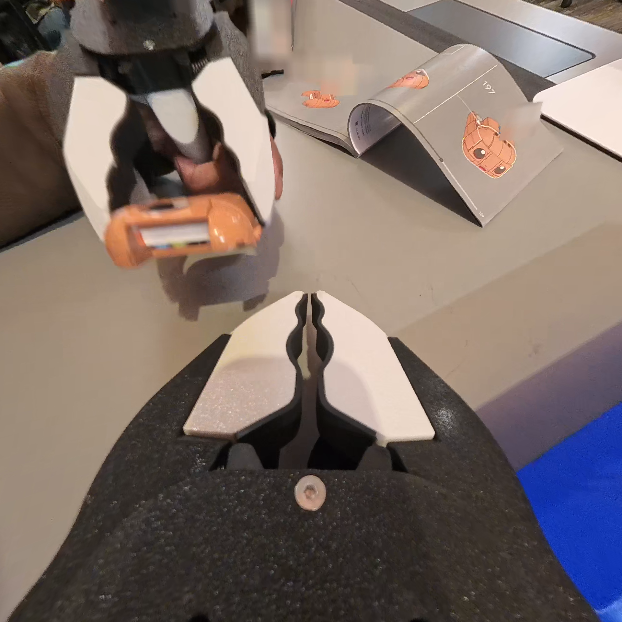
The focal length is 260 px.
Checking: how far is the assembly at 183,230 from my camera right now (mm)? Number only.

115

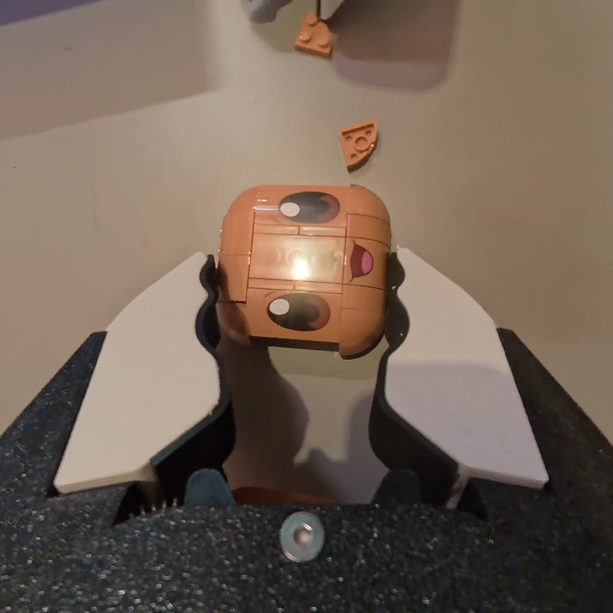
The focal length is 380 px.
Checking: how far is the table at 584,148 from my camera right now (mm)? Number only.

140

